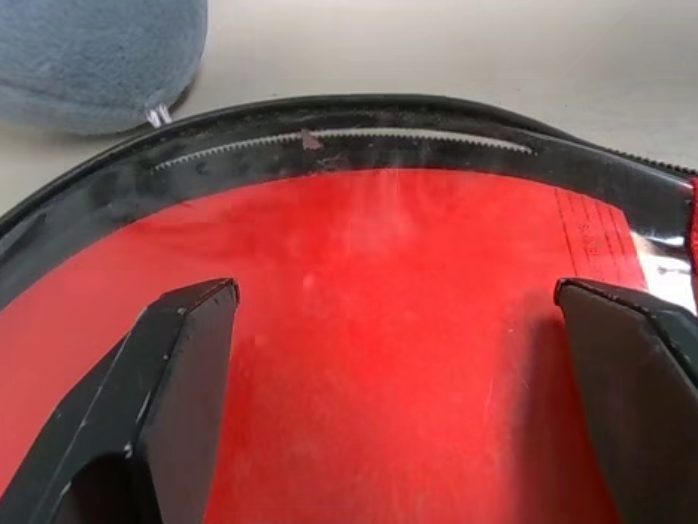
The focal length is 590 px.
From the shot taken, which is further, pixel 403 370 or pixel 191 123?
pixel 191 123

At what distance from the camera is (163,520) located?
0.06m

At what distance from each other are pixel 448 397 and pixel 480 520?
0.068 feet

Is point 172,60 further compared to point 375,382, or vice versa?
point 172,60

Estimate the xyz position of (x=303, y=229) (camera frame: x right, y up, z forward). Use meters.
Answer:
(-0.010, 0.007, 0.130)

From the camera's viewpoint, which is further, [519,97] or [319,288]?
[519,97]

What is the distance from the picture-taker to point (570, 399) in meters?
0.10

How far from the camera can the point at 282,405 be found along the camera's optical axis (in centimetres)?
10.4

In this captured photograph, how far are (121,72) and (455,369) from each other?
4.83 inches

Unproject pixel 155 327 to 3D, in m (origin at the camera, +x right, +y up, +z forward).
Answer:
(-0.025, -0.009, 0.076)

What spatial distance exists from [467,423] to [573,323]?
0.082ft

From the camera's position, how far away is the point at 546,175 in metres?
0.13

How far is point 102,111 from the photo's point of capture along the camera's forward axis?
0.17 m

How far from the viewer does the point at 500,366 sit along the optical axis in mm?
105

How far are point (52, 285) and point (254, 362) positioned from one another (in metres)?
0.06

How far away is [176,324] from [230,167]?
73 mm

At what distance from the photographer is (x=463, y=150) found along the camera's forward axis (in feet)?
0.45

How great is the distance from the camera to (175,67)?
17.0 cm

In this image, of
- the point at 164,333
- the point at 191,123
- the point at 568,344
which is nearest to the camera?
the point at 164,333

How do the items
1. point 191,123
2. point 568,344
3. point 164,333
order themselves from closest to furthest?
point 164,333 → point 568,344 → point 191,123

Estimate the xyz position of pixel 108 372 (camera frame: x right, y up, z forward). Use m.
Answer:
(-0.028, -0.013, 0.069)

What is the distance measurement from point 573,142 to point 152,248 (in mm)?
99

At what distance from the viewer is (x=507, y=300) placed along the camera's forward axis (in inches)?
4.42
